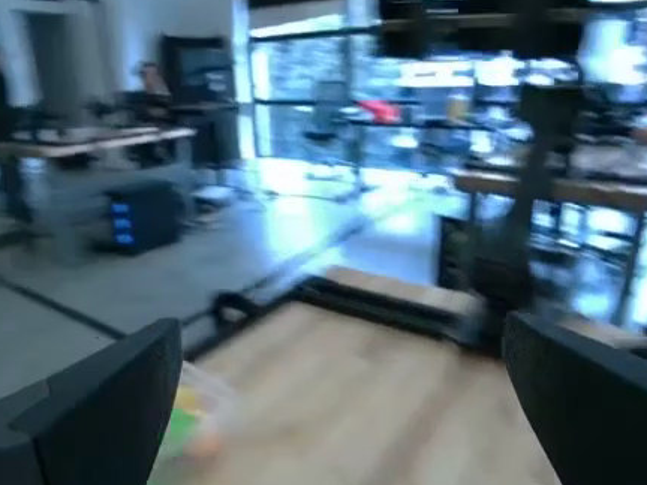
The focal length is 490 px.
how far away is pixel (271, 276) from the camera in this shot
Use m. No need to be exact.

3.3 m

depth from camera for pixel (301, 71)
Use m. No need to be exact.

5.2 m

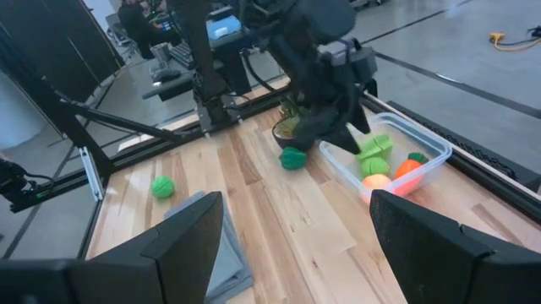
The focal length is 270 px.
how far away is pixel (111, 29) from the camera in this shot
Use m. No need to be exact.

4.9 m

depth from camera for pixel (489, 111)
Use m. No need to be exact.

1.9 m

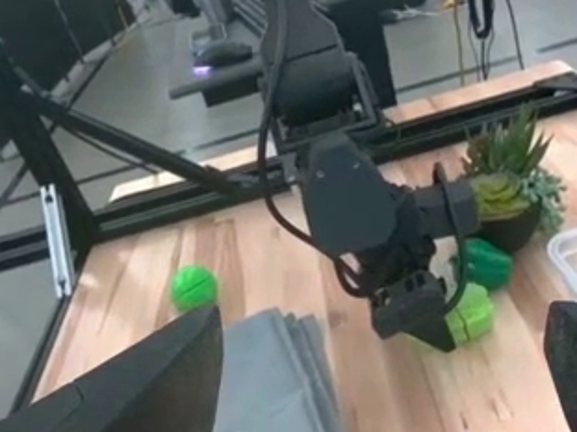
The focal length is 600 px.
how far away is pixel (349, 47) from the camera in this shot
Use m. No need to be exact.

1.2 m

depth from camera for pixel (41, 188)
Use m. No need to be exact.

0.8 m

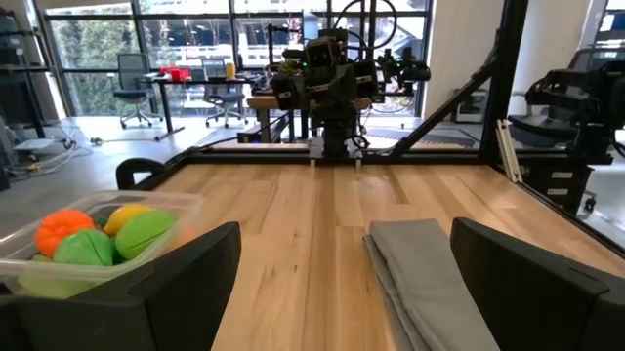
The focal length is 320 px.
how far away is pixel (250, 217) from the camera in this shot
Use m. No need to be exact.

0.5 m

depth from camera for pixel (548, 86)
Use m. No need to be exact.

0.8 m

